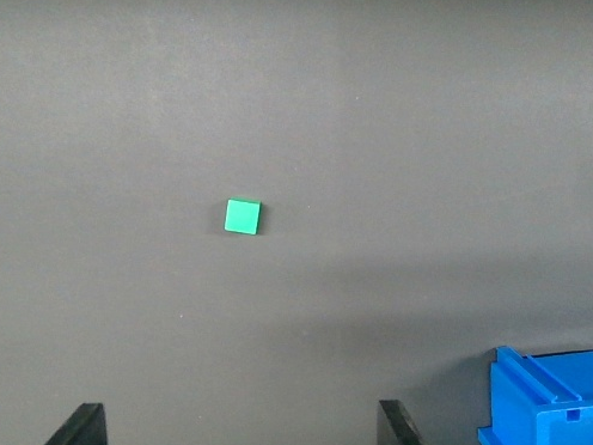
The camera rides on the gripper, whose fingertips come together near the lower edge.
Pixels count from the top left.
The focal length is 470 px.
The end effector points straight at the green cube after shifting 2.5 cm left and 8.3 cm up.
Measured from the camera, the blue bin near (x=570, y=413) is 45.8 cm away.
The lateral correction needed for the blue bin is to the right.
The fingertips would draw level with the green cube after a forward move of 38.6 cm.
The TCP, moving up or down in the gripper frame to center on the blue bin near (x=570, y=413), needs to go 11.8 cm down.
